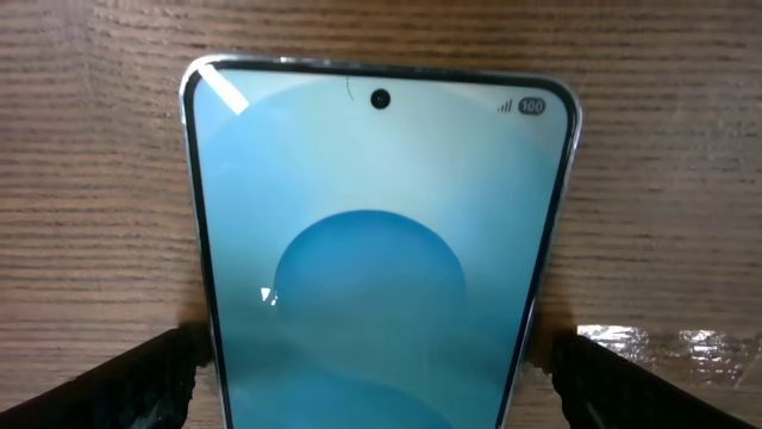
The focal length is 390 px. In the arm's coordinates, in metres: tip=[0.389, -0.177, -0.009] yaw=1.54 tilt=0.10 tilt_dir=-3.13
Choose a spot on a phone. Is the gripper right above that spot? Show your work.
Phone: pixel (379, 172)
Where the gripper would land: (377, 352)
Gap right in the image ~ 0.000 m
Gap up in the image ~ 0.046 m
Image right, in the arm's axes = (cos(yaw), sin(yaw)) = (cos(1.54), sin(1.54)) = (0.031, 1.000)
Image up, in the arm's axes = (-sin(yaw), cos(yaw)) = (-1.000, 0.031)
Move = gap right * image right + gap up * image up = 0.000 * (0.031, 1.000) + 0.046 * (-1.000, 0.031) = (-0.046, 0.001) m
Goal = tip + move = (0.389, -0.177) + (-0.046, 0.001) = (0.343, -0.176) m
Length of the move = sqrt((-0.046)**2 + 0.001**2) = 0.046 m
Lined up (within 0.02 m)? 0.046 >= 0.02, so no
